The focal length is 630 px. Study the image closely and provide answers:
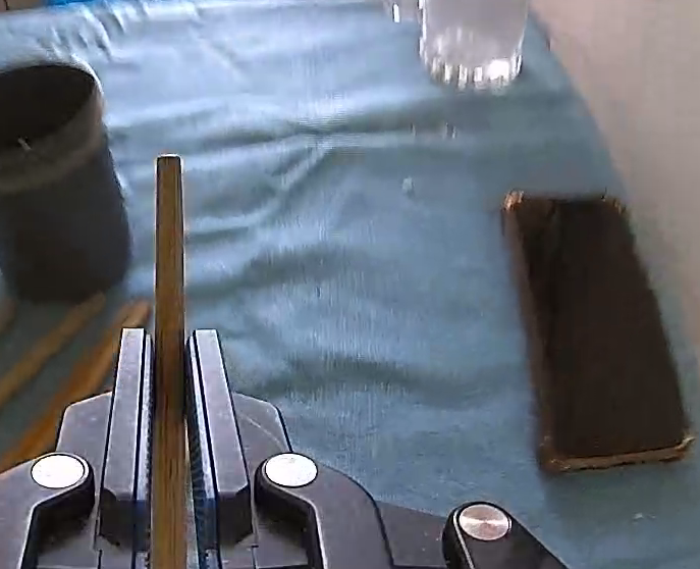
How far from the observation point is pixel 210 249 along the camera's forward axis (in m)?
0.333

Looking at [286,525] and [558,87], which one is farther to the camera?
[558,87]

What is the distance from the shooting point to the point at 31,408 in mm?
264

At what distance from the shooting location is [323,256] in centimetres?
33.5

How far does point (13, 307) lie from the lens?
297 mm

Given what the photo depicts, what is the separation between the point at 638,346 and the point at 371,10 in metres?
0.366

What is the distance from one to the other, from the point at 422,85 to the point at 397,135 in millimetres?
67

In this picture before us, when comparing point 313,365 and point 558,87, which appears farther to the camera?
point 558,87

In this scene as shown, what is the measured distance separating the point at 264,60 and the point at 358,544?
43.5 cm

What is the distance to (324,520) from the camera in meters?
0.076

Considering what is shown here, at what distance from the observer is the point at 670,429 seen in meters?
0.267

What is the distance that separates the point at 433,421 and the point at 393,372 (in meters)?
0.031

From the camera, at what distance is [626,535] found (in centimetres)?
24.5

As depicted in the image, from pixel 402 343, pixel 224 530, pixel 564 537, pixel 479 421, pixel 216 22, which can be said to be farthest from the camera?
pixel 216 22

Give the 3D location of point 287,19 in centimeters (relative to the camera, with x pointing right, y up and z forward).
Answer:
(-4.6, 22.2, 49.7)

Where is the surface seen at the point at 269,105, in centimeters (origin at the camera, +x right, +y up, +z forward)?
(-5.3, 12.3, 41.7)

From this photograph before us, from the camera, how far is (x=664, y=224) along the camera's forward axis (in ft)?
1.792

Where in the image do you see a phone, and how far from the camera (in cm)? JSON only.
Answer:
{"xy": [591, 327], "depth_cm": 30.4}
